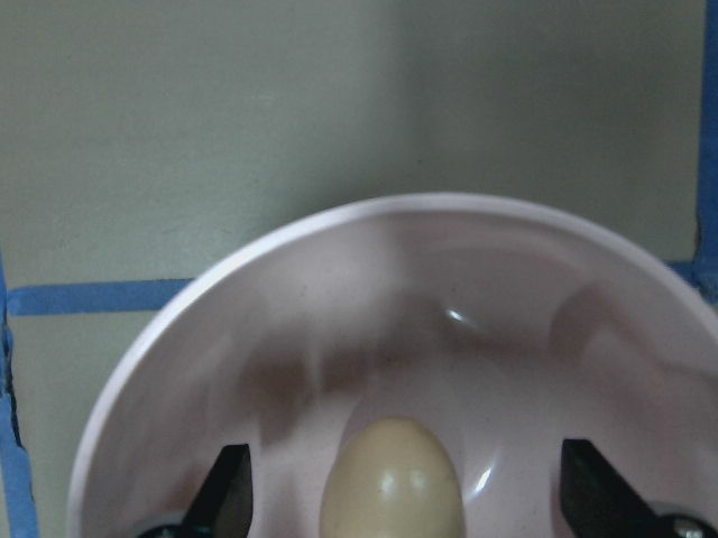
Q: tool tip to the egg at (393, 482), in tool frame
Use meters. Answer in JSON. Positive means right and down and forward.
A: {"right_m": -0.004, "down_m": 0.001, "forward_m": -0.014}
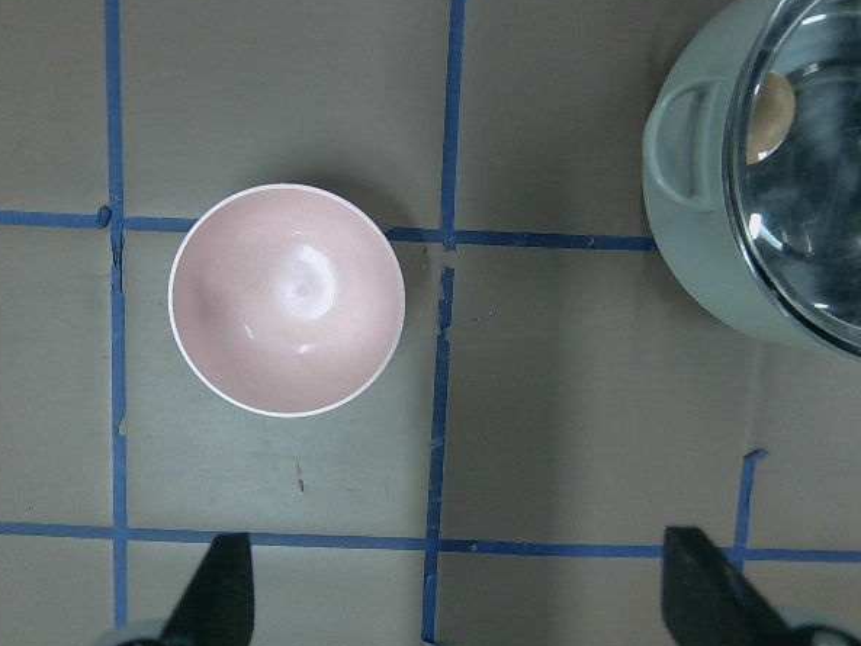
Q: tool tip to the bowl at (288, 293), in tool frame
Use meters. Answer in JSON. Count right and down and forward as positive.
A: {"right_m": -0.094, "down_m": -0.032, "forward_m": 0.332}
